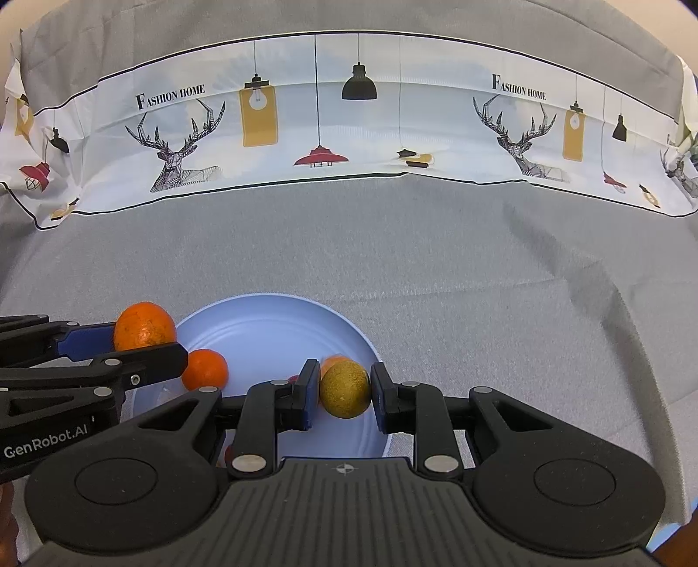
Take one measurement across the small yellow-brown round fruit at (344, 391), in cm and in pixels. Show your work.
Physical span: about 2.4 cm
Edges: (337, 362), (351, 417)
Span in the image = sqrt((351 - 337)^2 + (417 - 362)^2) = 57 px
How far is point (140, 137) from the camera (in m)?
0.465
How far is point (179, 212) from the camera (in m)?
0.402
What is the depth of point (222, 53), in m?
0.403
